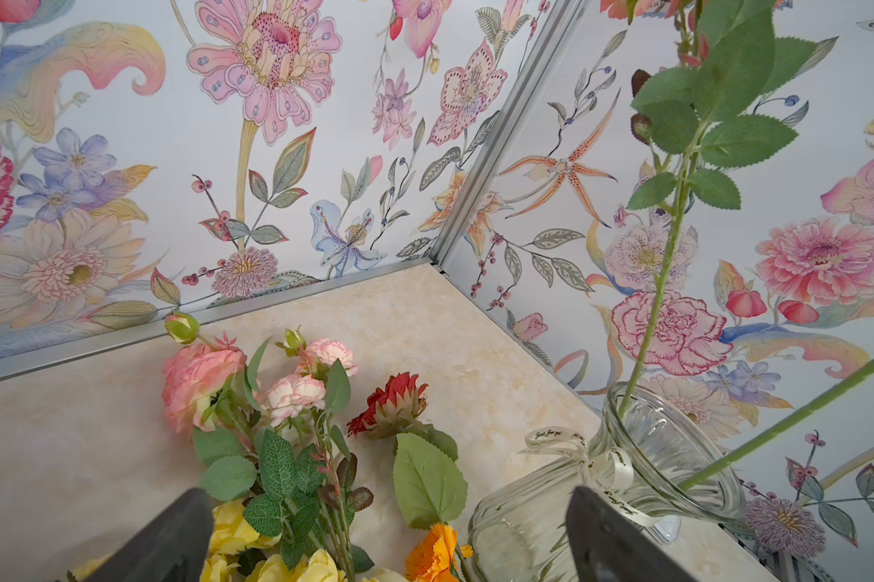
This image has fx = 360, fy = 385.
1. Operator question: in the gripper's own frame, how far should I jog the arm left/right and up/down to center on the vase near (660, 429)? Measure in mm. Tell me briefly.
The gripper should go 212 mm right and 124 mm down.
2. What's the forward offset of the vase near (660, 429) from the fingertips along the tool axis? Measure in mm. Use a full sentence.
The vase near (660, 429) lies ahead of the gripper tips, along the gripper axis, by 150 mm.
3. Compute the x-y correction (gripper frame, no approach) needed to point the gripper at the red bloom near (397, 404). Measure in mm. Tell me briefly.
Move 7 mm right and 171 mm down.
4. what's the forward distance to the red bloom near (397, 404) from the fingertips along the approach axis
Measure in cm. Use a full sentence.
Along the tool axis, the red bloom near (397, 404) sits beyond the tool tip by 23.1 cm.
